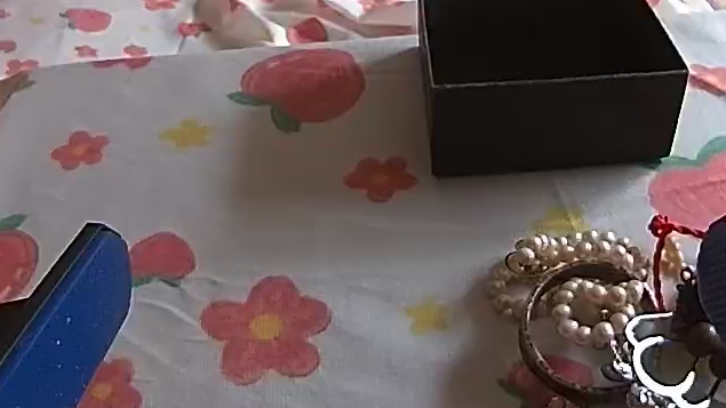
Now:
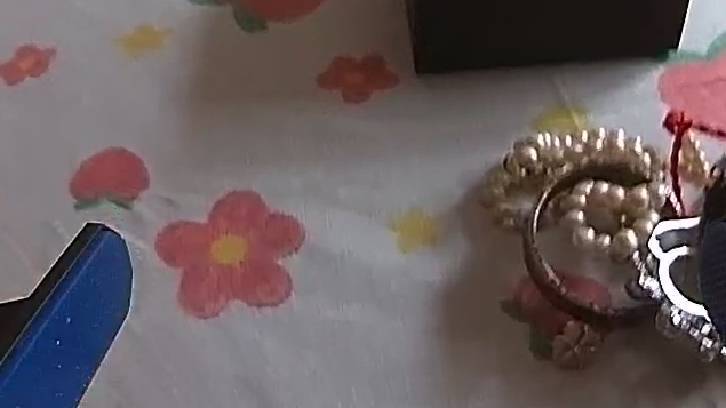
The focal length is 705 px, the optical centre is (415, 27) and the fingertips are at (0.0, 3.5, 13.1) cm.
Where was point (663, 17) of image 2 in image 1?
[655, 129]
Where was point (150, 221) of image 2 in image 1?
[195, 298]
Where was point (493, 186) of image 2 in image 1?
[495, 281]
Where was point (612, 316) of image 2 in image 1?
[591, 393]
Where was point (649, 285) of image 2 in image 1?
[623, 369]
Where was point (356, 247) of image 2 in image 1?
[376, 329]
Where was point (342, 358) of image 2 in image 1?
out of view
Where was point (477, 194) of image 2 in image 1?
[481, 287]
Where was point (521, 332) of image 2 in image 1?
[514, 405]
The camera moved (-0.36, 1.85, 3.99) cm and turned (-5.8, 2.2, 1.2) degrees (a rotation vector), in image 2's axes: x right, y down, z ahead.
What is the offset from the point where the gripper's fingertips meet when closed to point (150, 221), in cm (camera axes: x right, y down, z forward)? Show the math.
Match in image 1: (195, 298)
Lens distortion: large, but it mostly cancels out here
Without the rotation = (195, 298) rotated by (5.8, -2.2, -1.2) degrees = (178, 226)
Disparity in x = 178 - 150 = 28 px
Pixels from centre = 178 - 415 = -237 px
Depth = (focal length × move right - pixels from centre × move ahead) / disparity = (705 × (-0.36) - (-237) × 3.99) / 28 = (-253.8 - (-945.63)) / 28 = 691.83 / 28 = 24.7 cm
Right of the camera ≈ -10.1 cm
Down from the camera ≈ 7.3 cm
From the fingertips = (right, down, depth) - fingertips = (-10.1, 7.3, 24.7) - (0.0, 3.5, 13.1) = (-10.1, 3.8, 11.6) cm
Would the fingertips close on that exact spot? no
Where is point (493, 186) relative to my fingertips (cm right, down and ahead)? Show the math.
Match in image 1: (495, 281)
Lens distortion: too large to triangulate
Depth by eye ≈ 25.0 cm
Right of the camera ≈ 2.8 cm
Down from the camera ≈ 5.8 cm
From the fingertips = (right, down, depth) - fingertips = (2.8, 5.8, 25.0) - (0.0, 3.5, 13.1) = (2.8, 2.3, 11.9) cm
Would the fingertips close on that exact spot? no
